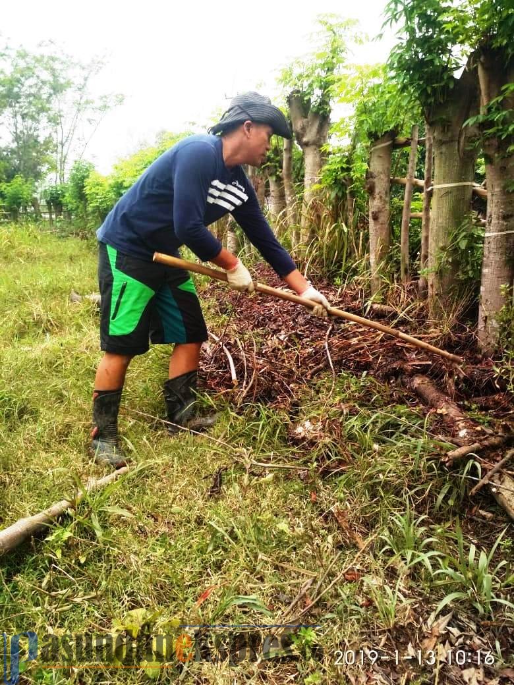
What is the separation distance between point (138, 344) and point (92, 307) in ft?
8.00

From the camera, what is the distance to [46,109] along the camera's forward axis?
25312mm

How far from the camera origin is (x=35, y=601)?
64.9 inches

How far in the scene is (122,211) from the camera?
2.38 m

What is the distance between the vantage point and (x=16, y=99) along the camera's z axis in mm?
24516

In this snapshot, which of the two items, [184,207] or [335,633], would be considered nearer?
[335,633]

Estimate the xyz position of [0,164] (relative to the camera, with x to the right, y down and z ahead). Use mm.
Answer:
(-11916, -8275, 21828)

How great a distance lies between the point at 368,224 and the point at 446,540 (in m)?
2.79

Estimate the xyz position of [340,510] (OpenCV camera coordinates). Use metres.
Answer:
(0.35, 0.70, 1.95)

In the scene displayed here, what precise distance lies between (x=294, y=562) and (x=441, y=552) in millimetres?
530

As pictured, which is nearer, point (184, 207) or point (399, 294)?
point (184, 207)

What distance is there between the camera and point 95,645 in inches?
58.1

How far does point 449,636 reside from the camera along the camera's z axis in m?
1.50

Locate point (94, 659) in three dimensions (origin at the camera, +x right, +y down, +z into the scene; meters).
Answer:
(-0.50, 0.98, 1.45)

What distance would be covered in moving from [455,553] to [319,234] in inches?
120

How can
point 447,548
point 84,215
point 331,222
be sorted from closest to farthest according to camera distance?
1. point 447,548
2. point 331,222
3. point 84,215

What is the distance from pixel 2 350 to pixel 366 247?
3026 millimetres

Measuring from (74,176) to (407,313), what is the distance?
973 cm

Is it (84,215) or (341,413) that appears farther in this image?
(84,215)

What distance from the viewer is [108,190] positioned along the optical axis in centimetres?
919

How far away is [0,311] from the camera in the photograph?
15.0ft

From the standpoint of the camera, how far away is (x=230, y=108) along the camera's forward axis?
7.48ft

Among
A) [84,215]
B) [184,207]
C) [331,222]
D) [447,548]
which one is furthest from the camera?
[84,215]
